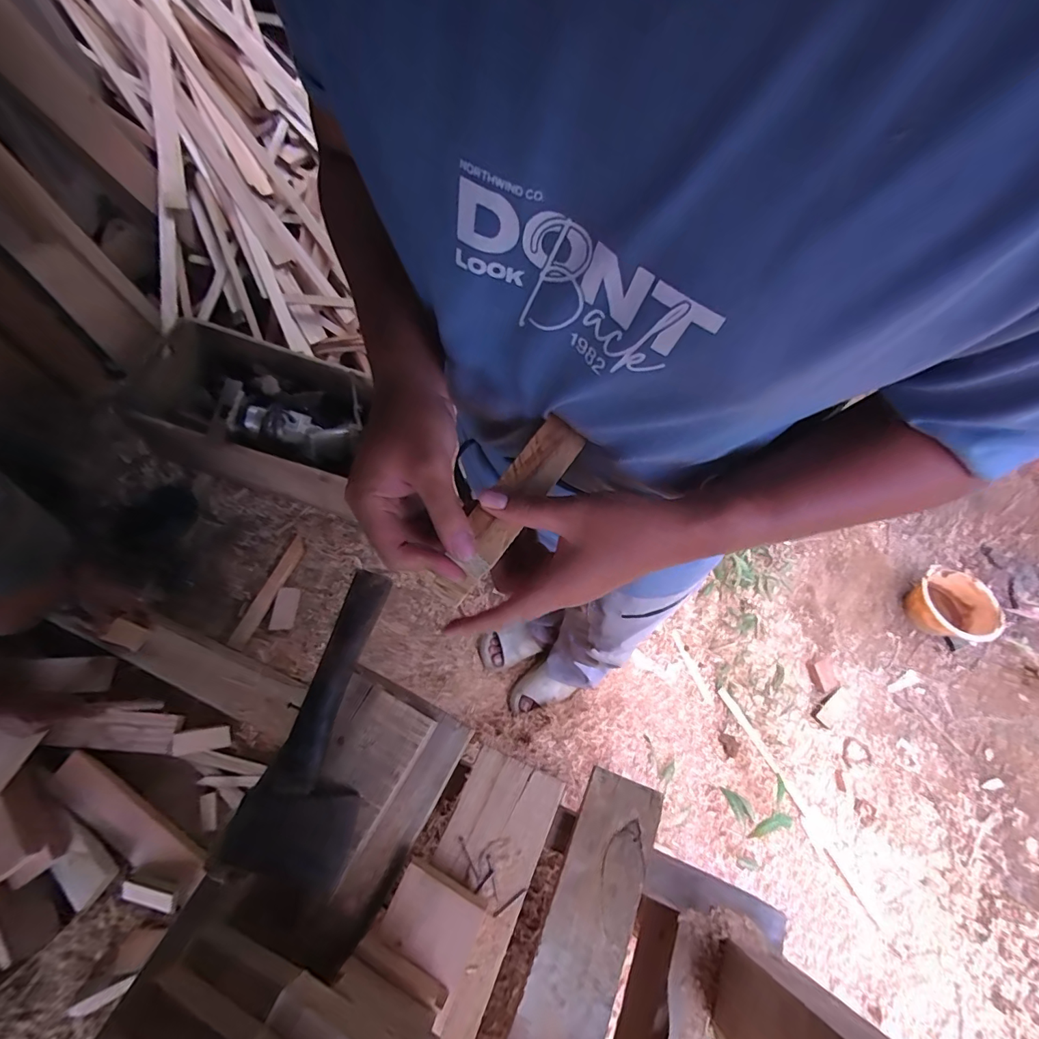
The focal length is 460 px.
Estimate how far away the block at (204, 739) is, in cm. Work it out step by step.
Endpoints: (171, 746), (231, 734)
Actual span ≈ 14.4 cm
Span in the image = sqrt((231 - 171)^2 + (746 - 734)^2) = 61 px
Depth = focal length * actual span / span in the image = 460 * 14.4 / 61 = 108.6 cm
